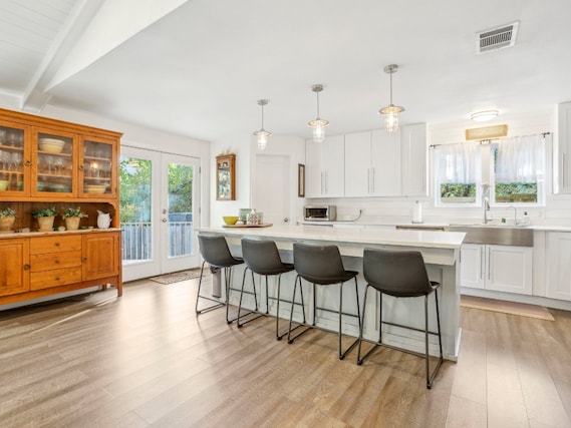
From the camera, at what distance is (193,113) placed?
415 cm

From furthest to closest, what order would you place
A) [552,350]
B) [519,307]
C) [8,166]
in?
[519,307], [8,166], [552,350]

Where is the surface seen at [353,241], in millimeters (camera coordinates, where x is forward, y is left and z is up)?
(2454, -527, -211)

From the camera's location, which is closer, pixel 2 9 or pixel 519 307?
pixel 2 9

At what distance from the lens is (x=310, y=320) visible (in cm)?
301

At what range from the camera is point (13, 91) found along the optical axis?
3406 millimetres

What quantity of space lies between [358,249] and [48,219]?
11.2 ft

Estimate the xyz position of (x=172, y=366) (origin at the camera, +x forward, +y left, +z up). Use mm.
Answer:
(2246, 831, -1114)

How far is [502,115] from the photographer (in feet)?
14.3

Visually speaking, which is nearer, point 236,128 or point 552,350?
point 552,350

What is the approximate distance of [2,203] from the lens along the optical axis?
10.9 feet

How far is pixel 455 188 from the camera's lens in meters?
4.81

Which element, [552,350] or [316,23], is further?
[552,350]

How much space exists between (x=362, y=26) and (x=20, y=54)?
3.00 metres

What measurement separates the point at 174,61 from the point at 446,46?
222 cm

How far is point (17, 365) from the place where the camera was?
2218 millimetres

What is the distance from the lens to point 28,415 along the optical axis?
5.57 ft

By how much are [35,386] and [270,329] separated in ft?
5.86

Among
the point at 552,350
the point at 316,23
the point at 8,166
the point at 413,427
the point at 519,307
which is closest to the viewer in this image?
the point at 413,427

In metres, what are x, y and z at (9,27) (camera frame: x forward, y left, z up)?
(2.43, 2.23, 1.51)

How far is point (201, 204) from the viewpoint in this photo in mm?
5729

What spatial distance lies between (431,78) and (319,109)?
53.9 inches

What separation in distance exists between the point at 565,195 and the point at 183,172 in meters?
5.57
